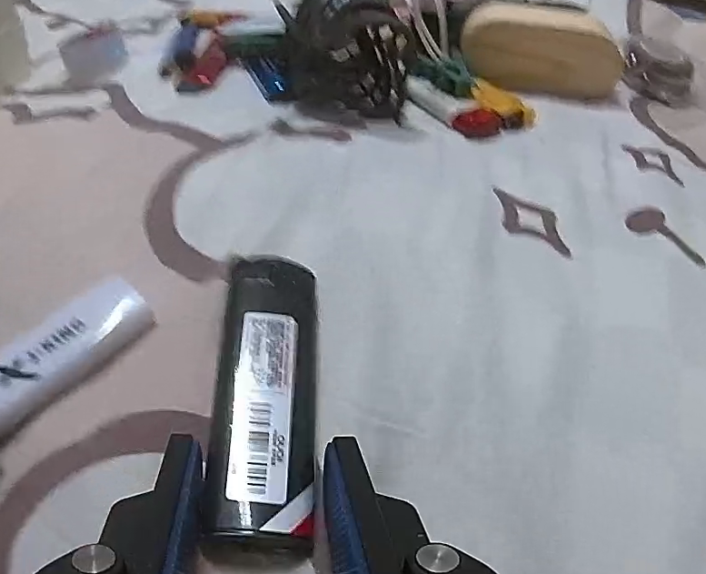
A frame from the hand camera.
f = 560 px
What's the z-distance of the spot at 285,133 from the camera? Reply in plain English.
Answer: The spot at 285,133 appears at a camera distance of 23.5 cm.
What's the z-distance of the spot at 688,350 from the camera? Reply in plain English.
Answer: The spot at 688,350 appears at a camera distance of 15.1 cm.
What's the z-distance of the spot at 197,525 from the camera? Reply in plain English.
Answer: The spot at 197,525 appears at a camera distance of 10.0 cm.
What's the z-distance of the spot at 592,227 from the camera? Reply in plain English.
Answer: The spot at 592,227 appears at a camera distance of 19.2 cm.
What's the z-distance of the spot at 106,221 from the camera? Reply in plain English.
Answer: The spot at 106,221 appears at a camera distance of 19.2 cm.
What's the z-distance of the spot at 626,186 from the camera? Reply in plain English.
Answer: The spot at 626,186 appears at a camera distance of 21.5 cm.
